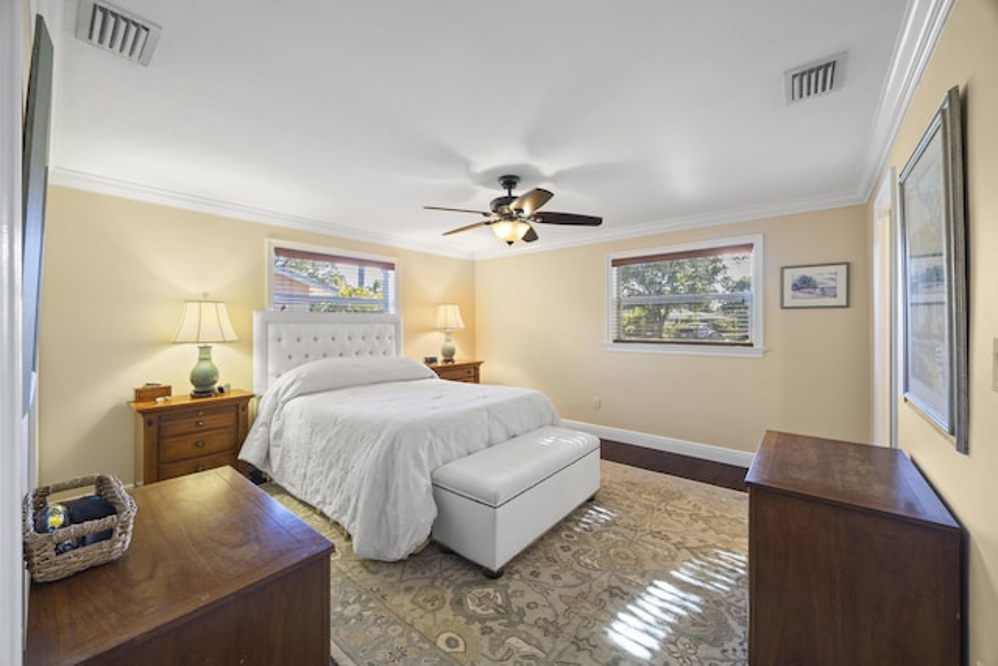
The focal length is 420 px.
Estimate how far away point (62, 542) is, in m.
0.95
